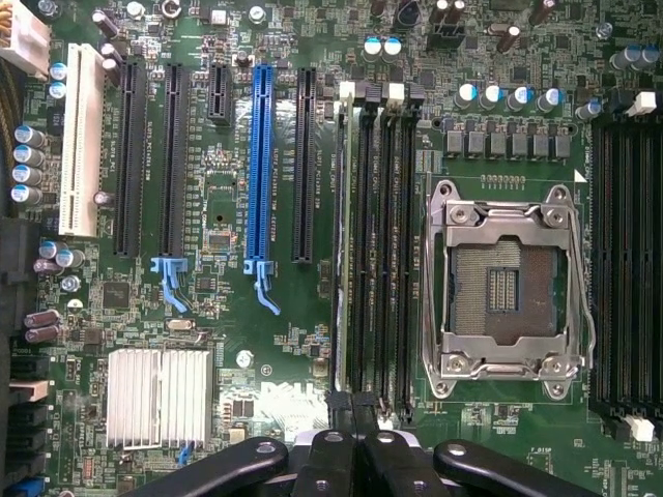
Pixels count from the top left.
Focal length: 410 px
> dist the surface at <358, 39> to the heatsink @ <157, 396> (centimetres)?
around 19.5 cm
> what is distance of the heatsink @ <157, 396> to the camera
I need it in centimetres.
around 18.3 cm
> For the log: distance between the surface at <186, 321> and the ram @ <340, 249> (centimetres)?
around 8.1 cm
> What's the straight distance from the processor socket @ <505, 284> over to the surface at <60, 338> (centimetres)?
around 21.5 cm
